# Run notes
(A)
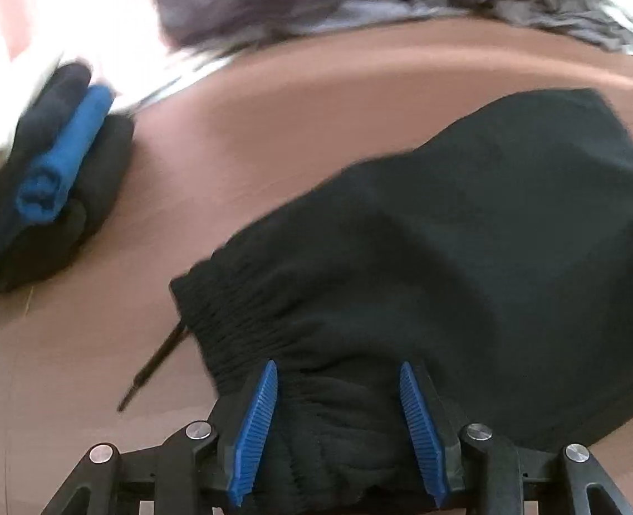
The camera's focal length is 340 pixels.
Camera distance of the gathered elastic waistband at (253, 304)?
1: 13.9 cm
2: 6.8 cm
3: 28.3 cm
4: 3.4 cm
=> 1
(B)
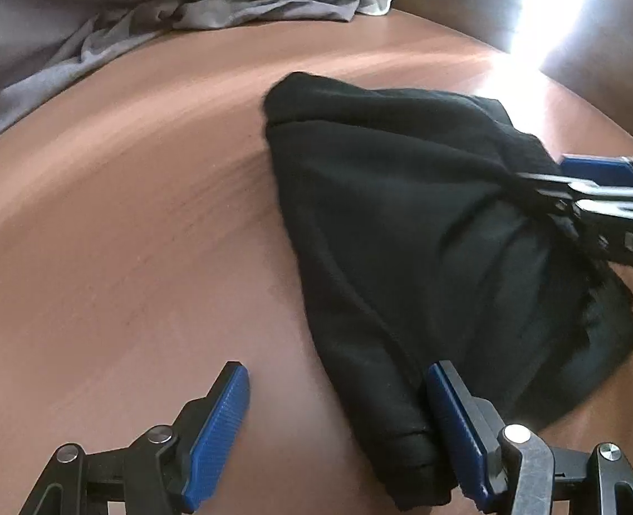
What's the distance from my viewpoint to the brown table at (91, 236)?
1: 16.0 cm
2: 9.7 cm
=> 1
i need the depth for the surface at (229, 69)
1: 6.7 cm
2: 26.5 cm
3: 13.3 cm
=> 2
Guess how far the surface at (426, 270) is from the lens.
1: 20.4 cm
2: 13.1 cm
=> 2
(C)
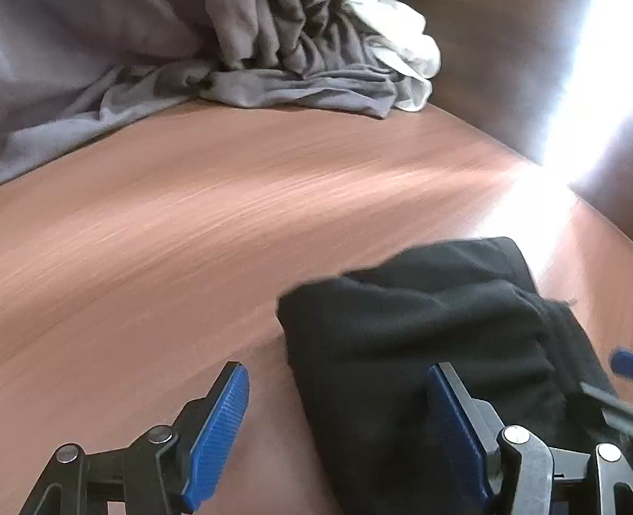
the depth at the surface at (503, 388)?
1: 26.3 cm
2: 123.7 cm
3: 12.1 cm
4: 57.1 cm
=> 3
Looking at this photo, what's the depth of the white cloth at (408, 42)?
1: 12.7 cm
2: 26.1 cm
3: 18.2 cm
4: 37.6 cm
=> 4
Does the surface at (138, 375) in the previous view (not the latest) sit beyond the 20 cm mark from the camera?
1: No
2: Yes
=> 1
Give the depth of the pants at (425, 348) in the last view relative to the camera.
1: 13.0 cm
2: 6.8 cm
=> 1
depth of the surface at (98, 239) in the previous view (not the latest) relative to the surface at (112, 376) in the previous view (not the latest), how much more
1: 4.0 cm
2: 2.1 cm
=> 1
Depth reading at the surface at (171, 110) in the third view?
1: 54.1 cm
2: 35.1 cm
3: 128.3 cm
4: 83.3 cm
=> 2
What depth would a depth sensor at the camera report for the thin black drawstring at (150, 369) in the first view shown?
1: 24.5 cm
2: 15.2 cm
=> 2
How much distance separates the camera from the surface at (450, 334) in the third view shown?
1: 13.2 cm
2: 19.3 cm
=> 1
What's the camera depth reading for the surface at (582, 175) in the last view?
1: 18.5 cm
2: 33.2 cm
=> 2
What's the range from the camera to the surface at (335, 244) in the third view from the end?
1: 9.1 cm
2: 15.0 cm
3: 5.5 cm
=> 2
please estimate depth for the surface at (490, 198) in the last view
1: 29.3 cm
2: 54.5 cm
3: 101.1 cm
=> 1
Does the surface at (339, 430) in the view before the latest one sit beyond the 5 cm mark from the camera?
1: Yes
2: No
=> 1
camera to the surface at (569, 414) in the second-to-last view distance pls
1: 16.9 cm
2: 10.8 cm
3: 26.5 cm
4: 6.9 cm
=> 2
